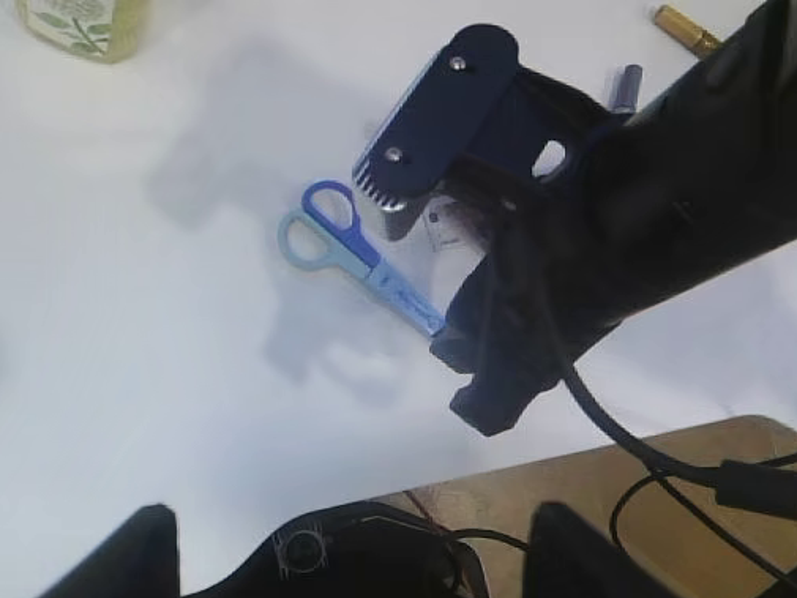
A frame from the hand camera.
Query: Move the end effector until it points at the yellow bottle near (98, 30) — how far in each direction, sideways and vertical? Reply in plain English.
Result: 118 millimetres left and 82 millimetres up to line up with the yellow bottle near (98, 30).
